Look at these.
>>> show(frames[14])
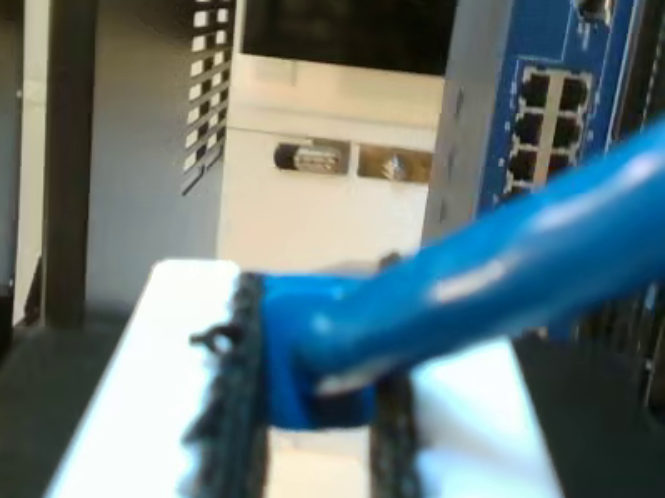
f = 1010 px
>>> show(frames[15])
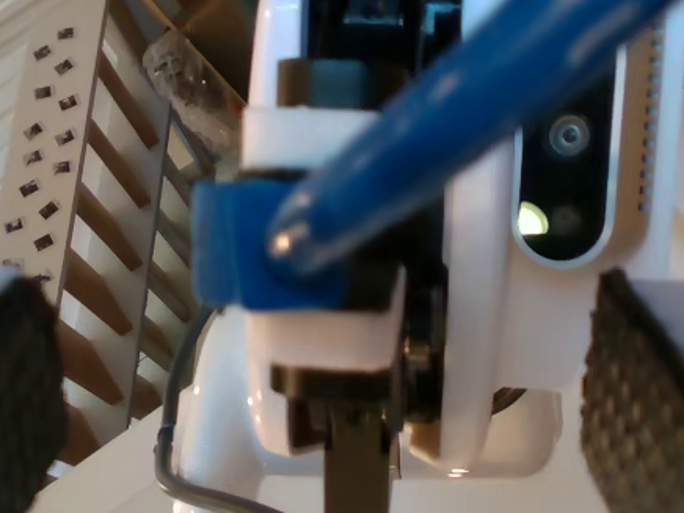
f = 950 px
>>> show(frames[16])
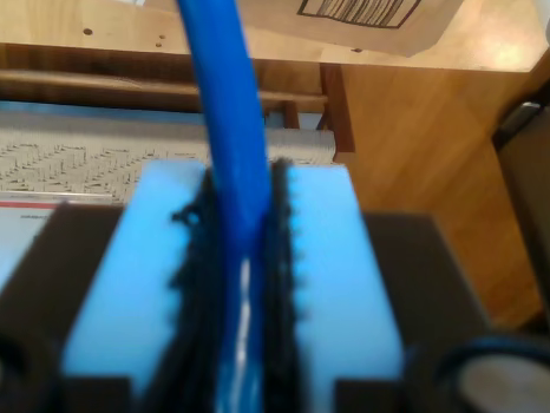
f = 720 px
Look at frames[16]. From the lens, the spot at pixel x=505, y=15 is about 0.6 metres away.
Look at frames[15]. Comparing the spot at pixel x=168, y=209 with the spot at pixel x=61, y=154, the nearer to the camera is the spot at pixel x=61, y=154.
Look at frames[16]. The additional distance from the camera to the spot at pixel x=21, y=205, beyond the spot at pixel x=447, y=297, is 1.4 metres.
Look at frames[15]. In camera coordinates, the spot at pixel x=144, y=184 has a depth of 3.2 metres.
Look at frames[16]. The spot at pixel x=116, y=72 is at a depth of 1.4 metres.
